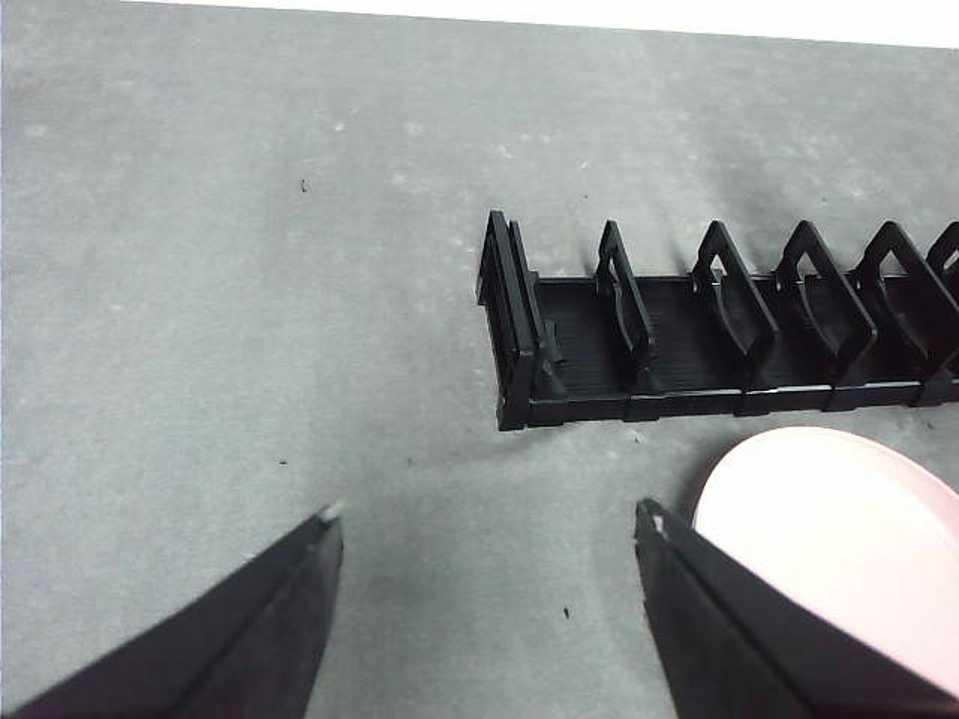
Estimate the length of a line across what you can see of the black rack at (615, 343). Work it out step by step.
Real size ≈ 12.8 cm
Edges: (717, 222), (717, 412)
Apparent size = 412 − 222 = 190 px
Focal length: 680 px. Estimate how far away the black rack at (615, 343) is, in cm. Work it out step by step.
Distance = focal length × real size / apparent size = 680 × 12.8 / 190 = 45.8 cm
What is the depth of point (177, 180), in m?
0.526
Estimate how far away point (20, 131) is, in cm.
53.9
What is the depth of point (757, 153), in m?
0.649
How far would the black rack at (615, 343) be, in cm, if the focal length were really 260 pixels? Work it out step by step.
Distance = focal length × real size / apparent size = 260 × 12.8 / 190 = 17.5 cm
